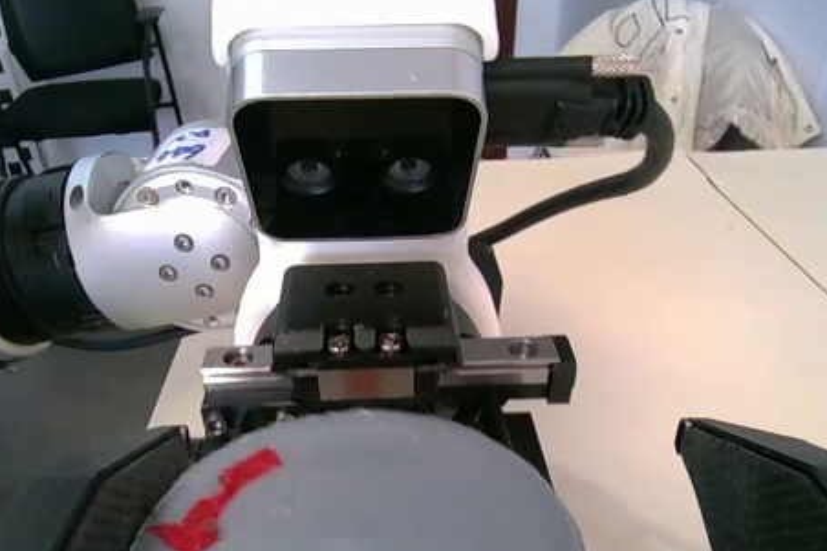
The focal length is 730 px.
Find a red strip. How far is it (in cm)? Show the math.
Position in the image: (193, 537)
Endpoints: (169, 545), (281, 461)
Size in pixels = sqrt((281 - 169)^2 + (545 - 461)^2) = 140 px
Actual size: about 1.6 cm
Depth = focal length * actual size / size in pixels = 730 * 1.6 / 140 = 8.3 cm
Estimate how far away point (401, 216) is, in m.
0.149
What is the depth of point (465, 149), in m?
0.129
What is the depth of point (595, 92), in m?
0.136
